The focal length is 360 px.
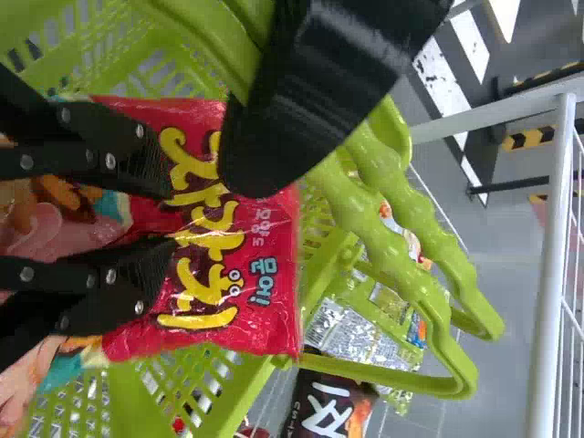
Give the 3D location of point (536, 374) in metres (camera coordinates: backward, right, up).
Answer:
(-0.184, 0.124, -0.082)

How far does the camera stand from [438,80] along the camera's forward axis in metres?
2.243

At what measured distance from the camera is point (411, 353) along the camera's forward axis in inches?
15.87

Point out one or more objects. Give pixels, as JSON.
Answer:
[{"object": "basket", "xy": [174, 388]}]

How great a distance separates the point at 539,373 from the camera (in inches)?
7.24

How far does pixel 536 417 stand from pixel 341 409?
0.226 m

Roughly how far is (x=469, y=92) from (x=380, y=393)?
8.565ft

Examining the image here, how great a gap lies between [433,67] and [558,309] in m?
2.358

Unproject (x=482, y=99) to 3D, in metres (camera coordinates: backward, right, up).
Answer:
(-2.656, 1.385, 0.874)

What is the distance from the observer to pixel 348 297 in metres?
0.352

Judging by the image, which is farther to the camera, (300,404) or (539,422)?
(300,404)

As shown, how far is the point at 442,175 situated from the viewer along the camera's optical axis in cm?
219.3

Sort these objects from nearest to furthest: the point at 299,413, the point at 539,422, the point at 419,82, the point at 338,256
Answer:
the point at 539,422
the point at 338,256
the point at 299,413
the point at 419,82

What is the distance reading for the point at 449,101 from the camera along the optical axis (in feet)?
7.572

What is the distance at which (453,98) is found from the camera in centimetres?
234.8

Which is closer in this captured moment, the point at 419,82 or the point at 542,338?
the point at 542,338

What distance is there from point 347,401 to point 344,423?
21 millimetres

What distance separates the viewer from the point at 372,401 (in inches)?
15.61
